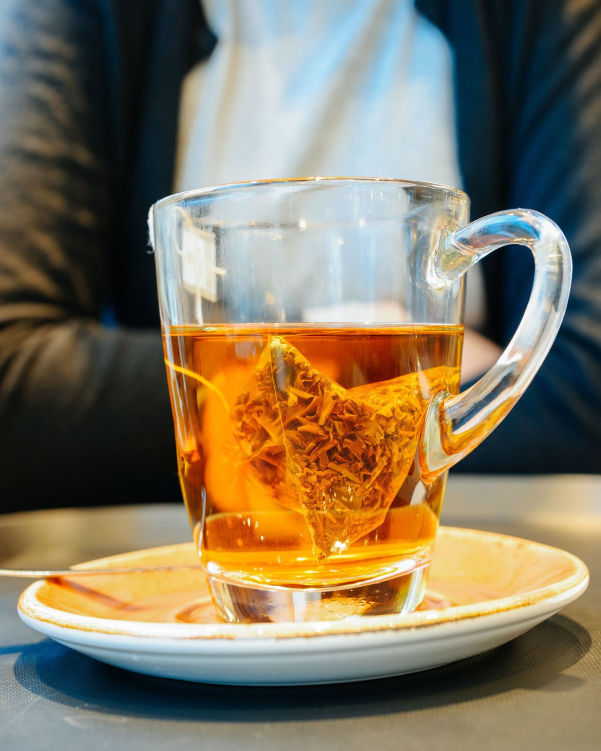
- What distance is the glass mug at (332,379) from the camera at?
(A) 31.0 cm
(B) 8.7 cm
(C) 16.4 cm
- A
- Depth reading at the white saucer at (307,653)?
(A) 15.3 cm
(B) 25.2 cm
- B
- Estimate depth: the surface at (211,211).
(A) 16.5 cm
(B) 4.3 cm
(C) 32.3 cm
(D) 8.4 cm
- C
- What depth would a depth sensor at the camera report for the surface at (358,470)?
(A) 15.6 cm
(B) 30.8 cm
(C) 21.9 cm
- B
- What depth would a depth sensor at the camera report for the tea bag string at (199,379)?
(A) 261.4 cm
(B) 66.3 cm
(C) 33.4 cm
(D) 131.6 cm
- C
